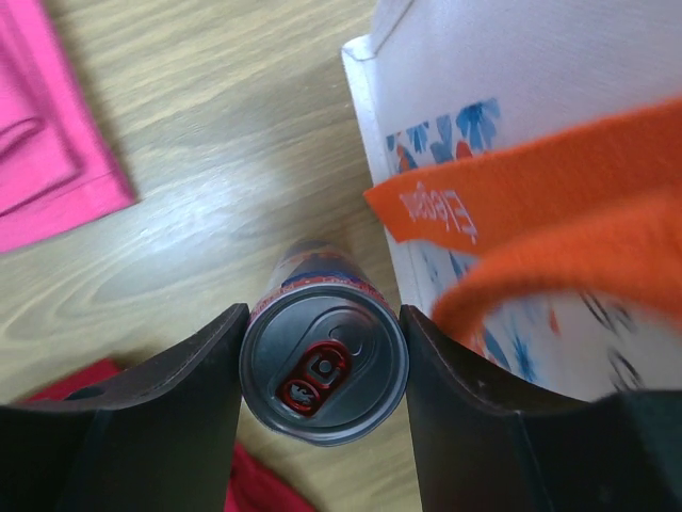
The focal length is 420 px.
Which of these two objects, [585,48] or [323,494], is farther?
[323,494]

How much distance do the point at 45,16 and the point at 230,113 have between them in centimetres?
10.1

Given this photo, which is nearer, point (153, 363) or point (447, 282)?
point (153, 363)

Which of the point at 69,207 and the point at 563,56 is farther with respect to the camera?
the point at 69,207

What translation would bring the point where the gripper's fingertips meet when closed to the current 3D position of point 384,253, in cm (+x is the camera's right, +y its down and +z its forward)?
(3.3, -2.4, 12.5)

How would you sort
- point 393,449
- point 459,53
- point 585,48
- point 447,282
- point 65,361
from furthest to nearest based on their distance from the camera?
point 393,449, point 65,361, point 447,282, point 459,53, point 585,48

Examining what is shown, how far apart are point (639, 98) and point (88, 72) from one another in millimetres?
269

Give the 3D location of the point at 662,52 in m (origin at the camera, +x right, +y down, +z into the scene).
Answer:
(0.049, -0.032, 0.063)

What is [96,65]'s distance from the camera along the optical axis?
235 millimetres

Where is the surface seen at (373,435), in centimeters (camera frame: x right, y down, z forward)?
(2.1, 12.6, 30.0)

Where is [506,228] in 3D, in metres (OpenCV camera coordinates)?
(0.048, -0.009, 0.122)

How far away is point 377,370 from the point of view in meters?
0.125

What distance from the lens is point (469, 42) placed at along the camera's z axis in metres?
0.116

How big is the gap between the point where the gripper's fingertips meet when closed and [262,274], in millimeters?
128

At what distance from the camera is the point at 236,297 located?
27.0 centimetres

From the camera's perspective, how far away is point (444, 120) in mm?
149

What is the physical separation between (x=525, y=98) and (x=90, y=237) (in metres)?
0.253

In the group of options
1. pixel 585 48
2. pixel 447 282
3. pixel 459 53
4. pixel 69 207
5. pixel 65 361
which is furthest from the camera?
pixel 65 361

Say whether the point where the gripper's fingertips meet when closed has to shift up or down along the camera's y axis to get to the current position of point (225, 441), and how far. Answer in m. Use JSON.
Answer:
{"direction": "down", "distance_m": 0.029}

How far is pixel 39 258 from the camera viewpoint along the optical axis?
25.2 centimetres

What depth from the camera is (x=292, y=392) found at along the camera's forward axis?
12.1cm

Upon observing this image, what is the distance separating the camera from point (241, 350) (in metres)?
0.120

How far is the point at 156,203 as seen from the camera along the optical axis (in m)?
0.253

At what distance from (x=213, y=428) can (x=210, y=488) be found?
14 millimetres

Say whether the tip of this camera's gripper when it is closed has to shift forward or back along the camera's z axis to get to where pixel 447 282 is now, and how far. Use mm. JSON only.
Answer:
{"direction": "forward", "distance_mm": 69}

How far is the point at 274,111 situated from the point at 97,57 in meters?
0.103

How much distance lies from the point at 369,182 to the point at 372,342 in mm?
159
